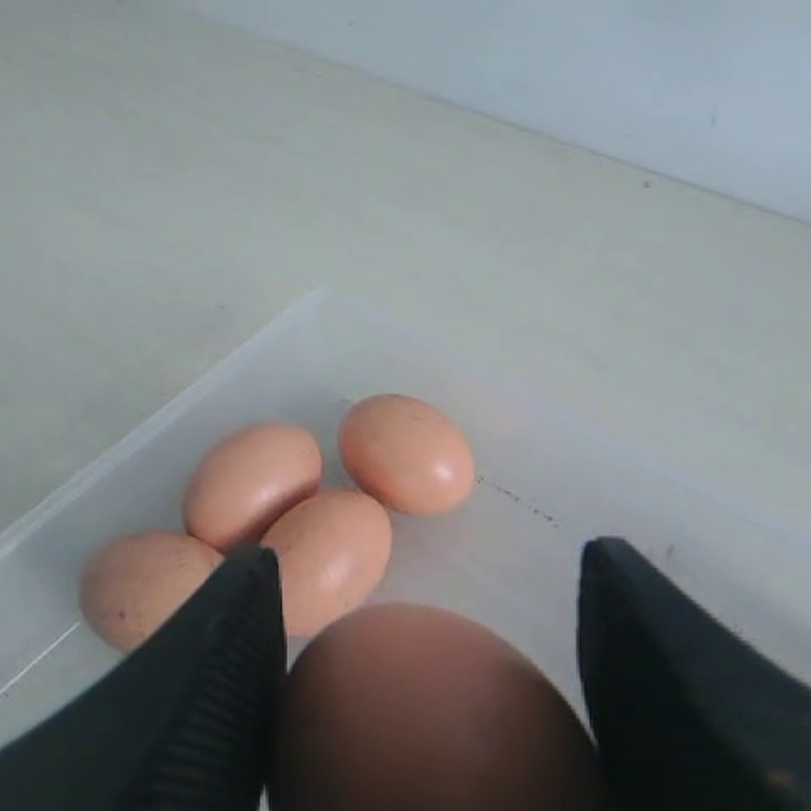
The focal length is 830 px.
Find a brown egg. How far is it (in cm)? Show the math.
Location: (404, 451)
Edge pixels: (347, 414), (466, 494)
Apparent size = sqrt((466 - 347)^2 + (494 - 414)^2) = 143 px
Real size: about 5.7 cm
Depth = focal length * real size / apparent size = 830 * 5.7 / 143 = 33.1 cm
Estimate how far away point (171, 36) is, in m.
0.635
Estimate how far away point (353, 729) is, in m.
0.094
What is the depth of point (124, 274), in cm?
45.3
